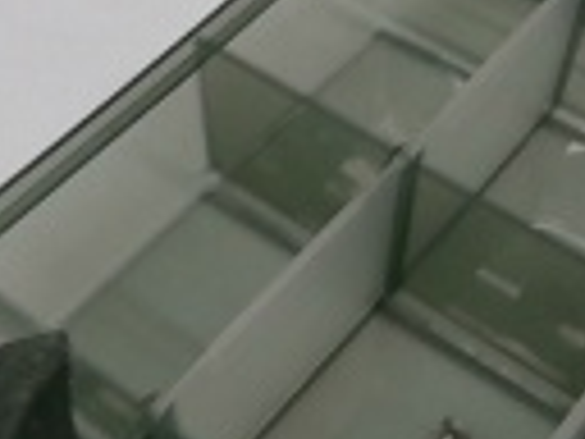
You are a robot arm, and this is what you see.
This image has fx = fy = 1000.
> what is distance of the point at (70, 285) to the camera
In inches, please.
8
> Distance of the point at (395, 171) from the lens? In inches, please.
7
> dist the point at (262, 217) to the point at (70, 285)? In inches, please.
2
